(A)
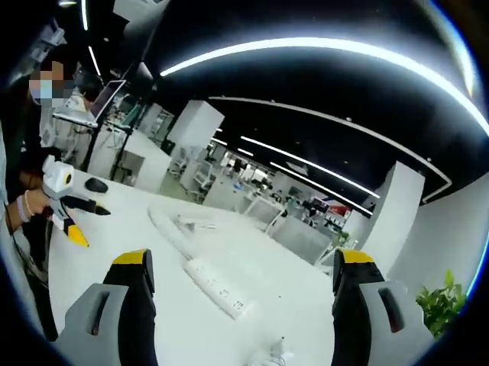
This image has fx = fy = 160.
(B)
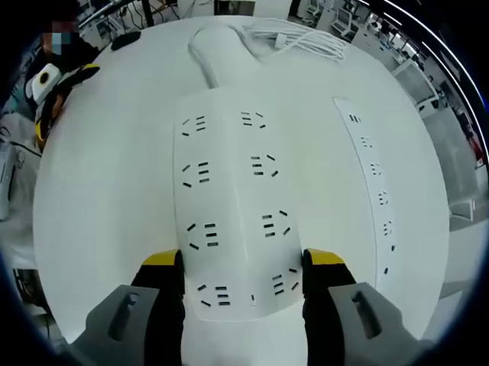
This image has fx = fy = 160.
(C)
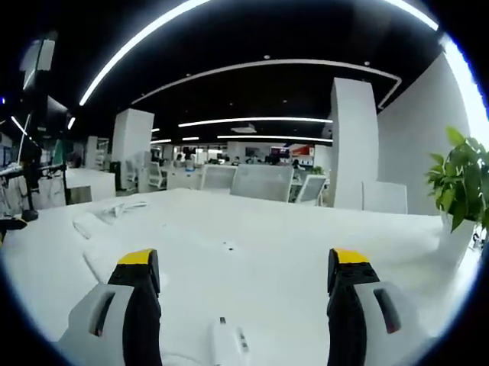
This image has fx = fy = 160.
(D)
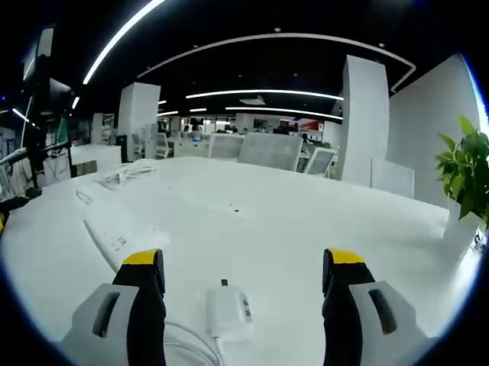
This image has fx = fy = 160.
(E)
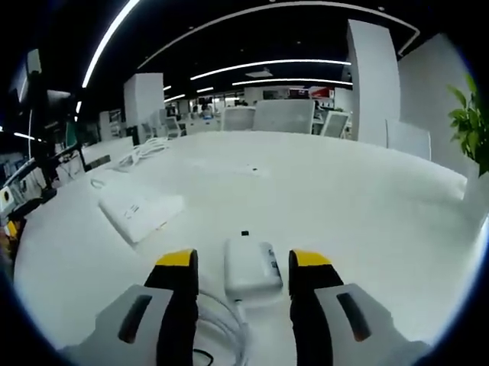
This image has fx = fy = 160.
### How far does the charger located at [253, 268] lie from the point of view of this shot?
Approx. 0.09 m

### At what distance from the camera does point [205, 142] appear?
Approx. 0.68 m

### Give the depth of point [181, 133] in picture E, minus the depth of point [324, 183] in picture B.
2.82 m

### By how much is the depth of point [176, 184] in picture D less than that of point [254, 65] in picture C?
1.81 m

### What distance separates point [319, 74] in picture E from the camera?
Approx. 3.41 m

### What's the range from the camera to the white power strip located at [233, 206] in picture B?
Approx. 0.10 m

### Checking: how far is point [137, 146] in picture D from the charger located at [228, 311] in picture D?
Approx. 4.57 m

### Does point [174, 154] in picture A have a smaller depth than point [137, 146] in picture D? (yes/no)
No

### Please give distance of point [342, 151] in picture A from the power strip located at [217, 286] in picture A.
Approx. 3.85 m

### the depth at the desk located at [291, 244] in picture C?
Approx. 0.38 m

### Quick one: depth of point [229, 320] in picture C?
Approx. 0.15 m

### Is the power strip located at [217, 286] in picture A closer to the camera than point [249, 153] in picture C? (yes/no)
Yes

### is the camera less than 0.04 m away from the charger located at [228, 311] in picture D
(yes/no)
No

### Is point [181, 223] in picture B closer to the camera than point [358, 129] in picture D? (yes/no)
Yes

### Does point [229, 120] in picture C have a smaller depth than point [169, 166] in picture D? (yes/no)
No

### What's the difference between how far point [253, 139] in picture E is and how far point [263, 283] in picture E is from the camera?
Approx. 0.58 m

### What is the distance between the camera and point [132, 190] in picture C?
Approx. 3.55 m

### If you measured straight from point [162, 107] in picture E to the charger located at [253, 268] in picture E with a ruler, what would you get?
Approx. 5.10 m

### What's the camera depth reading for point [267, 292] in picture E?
Approx. 0.08 m

